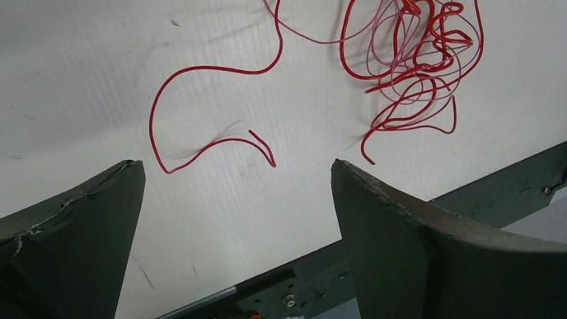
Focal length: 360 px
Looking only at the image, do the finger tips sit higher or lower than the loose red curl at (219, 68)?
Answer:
lower
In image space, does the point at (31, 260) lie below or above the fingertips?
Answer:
below
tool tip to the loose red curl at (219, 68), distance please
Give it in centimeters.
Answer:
10.5 centimeters
